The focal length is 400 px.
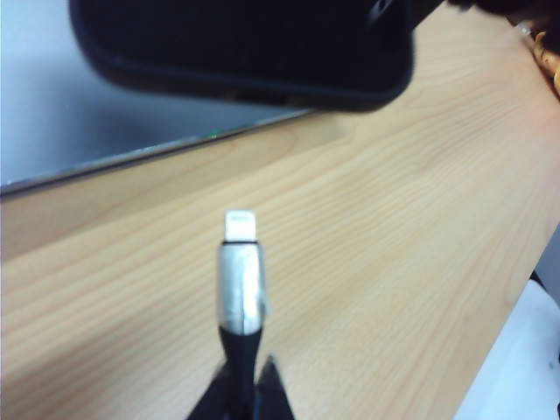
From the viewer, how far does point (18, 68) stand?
0.468ft

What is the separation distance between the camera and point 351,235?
0.246 m

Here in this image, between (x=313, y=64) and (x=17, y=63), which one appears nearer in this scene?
(x=313, y=64)

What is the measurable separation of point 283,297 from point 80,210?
9.9cm

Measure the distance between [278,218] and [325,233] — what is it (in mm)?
34

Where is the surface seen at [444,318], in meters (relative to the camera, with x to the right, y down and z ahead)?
(0.105, 0.073, 0.269)

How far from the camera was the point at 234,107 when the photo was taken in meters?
0.201

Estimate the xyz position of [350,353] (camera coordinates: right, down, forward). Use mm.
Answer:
(33, 75, 209)

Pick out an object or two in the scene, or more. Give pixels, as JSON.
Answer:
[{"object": "charging cable", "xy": [240, 289]}]

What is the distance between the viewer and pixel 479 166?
1.316 ft

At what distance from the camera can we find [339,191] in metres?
0.256

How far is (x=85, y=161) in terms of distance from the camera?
0.476ft

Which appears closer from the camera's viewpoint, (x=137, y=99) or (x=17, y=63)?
(x=17, y=63)

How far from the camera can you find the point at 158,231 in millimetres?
172

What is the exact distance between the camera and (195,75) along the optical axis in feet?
0.272

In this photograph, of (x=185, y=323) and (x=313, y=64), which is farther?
(x=185, y=323)

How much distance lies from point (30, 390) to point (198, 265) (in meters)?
0.074

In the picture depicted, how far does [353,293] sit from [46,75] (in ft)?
0.589
